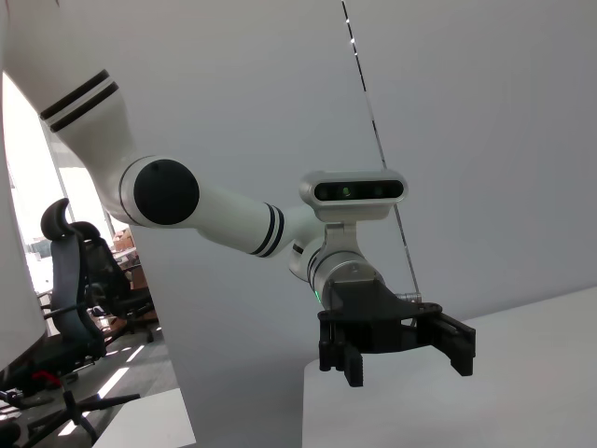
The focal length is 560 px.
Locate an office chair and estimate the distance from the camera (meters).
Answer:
(70,281), 2.724 meters

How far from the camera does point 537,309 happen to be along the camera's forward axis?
84.7 centimetres

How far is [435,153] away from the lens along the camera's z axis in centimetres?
86.6

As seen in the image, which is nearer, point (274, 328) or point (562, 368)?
point (562, 368)

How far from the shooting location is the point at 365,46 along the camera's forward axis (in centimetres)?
84.2

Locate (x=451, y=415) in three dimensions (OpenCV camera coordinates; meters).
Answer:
(0.155, 0.201, 0.600)

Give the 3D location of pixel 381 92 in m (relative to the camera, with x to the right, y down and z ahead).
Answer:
(0.116, -0.200, 0.853)

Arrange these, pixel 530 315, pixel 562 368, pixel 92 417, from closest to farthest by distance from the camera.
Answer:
pixel 562 368 → pixel 530 315 → pixel 92 417

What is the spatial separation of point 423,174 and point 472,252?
0.146 meters

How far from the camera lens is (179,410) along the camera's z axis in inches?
51.41

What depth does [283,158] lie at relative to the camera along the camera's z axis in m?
0.870

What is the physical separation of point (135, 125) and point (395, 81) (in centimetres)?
39.8

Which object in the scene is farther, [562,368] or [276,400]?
[276,400]

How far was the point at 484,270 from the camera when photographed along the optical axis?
0.892m

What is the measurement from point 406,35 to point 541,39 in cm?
19.5

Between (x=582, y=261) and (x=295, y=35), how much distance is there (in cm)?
55.8

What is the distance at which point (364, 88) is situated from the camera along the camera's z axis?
0.851m

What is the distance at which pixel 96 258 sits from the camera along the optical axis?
4054 millimetres
